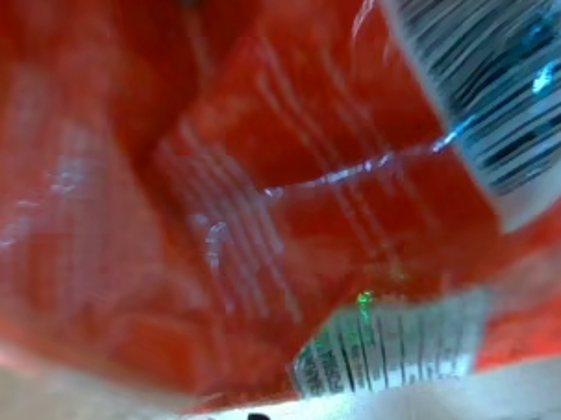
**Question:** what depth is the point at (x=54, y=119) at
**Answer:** 11.2 cm

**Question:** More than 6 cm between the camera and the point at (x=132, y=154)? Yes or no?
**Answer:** yes

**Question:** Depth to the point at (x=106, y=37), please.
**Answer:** 10.6 cm

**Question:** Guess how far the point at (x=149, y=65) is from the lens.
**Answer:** 10.9 cm

